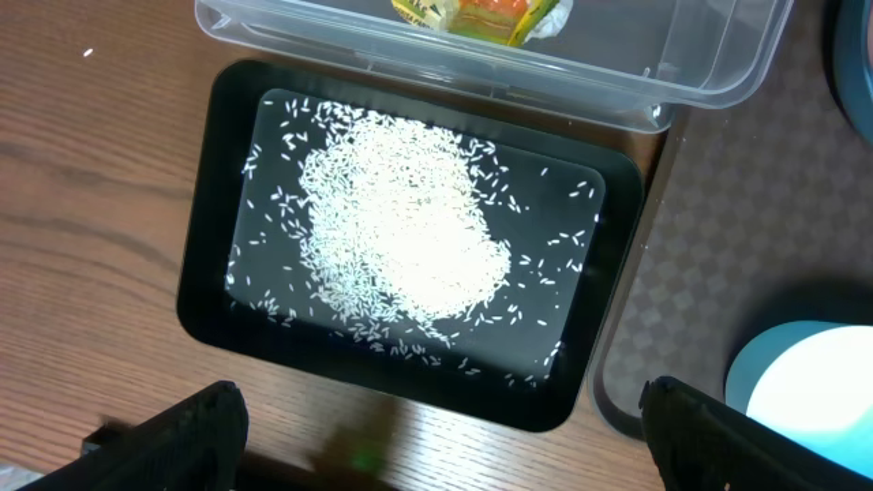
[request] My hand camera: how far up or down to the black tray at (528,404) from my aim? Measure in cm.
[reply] down: 17 centimetres
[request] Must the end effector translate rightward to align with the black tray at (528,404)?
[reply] yes
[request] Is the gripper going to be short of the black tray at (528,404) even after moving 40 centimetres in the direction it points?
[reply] no
